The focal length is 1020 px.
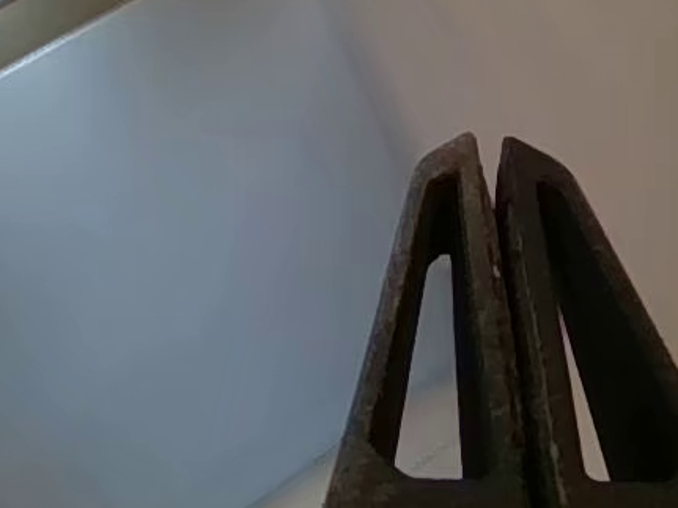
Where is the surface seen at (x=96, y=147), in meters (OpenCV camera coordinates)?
(-0.169, -0.077, 0.736)

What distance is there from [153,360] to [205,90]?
0.292m

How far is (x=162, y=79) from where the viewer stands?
0.729 metres

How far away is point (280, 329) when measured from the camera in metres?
1.019

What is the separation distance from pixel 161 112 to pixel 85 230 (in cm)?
11.0

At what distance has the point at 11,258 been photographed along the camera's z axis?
0.761 meters

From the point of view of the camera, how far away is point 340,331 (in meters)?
1.078

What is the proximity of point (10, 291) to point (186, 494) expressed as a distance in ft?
1.437

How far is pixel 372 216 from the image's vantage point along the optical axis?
0.977 meters

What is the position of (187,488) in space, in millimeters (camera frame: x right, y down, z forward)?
(-159, 249, 1135)

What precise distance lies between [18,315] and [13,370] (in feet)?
0.203

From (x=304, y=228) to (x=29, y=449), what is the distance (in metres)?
0.308

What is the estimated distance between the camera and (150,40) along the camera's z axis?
69.9 cm

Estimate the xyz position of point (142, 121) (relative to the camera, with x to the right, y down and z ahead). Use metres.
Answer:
(-0.139, -0.096, 0.743)

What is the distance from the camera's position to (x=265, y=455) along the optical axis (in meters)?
1.177

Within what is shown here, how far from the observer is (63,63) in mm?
676

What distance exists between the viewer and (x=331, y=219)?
37.23 inches
